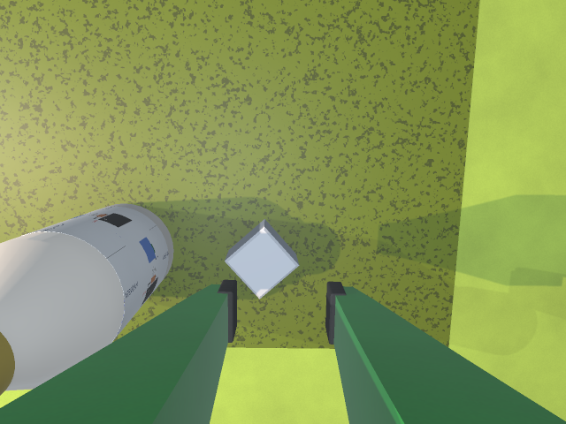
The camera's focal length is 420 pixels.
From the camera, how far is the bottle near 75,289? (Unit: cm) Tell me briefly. The z-distance from the camera to the bottle near 75,289 is 15.8 centimeters.
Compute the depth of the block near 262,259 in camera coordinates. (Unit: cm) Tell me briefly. In this image, the depth of the block near 262,259 is roughly 25.1 centimeters.
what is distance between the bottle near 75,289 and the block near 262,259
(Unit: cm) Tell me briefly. As the crow flies, the bottle near 75,289 to the block near 262,259 is 11.4 centimeters.
